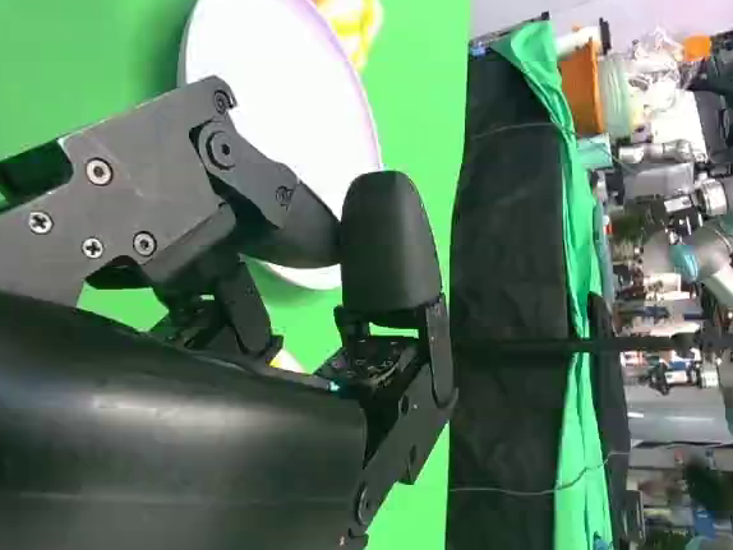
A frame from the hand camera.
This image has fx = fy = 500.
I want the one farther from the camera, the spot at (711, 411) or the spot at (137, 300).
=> The spot at (711, 411).
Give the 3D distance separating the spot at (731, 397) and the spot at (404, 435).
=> Approx. 143.9 centimeters.
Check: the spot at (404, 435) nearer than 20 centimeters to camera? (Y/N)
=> Y.
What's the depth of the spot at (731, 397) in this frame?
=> Approx. 121.1 centimeters.
